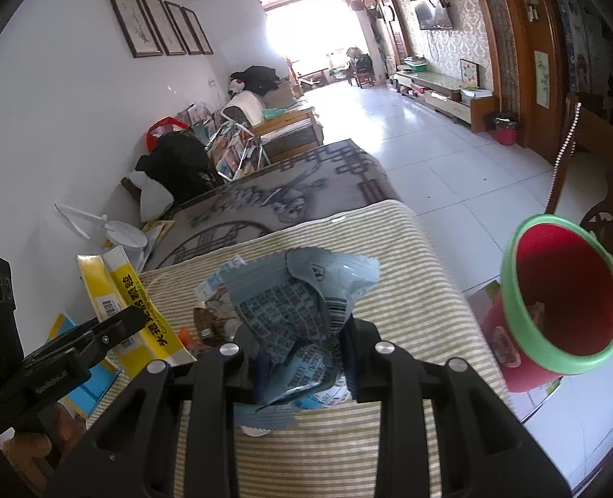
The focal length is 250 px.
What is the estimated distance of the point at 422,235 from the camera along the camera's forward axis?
387mm

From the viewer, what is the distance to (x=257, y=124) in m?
2.00

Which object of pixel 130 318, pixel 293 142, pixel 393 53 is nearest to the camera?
pixel 130 318

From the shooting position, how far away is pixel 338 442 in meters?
0.22

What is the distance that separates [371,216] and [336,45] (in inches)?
208.26

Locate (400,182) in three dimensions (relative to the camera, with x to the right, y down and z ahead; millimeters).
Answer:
(698, -489, 1700)

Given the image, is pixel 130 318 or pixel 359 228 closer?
pixel 130 318

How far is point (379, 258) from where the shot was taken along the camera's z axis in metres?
0.38

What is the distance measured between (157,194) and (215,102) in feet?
5.95

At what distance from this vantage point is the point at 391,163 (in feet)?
6.27

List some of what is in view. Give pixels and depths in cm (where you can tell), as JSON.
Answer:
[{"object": "wooden chair", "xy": [597, 132]}, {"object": "crumpled grey-blue wrapper", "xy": [293, 304], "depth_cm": 8.4}, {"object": "yellow carton", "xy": [127, 296], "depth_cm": 15.5}]

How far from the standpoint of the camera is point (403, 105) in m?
2.79

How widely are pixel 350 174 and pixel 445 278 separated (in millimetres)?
359

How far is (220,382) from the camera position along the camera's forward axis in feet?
0.20

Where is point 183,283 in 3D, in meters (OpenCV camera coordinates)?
(-0.283, 0.081, 0.515)

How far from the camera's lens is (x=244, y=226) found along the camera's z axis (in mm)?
580

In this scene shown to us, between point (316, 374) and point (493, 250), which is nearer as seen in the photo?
point (316, 374)

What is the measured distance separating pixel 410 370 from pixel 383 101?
156.07 inches
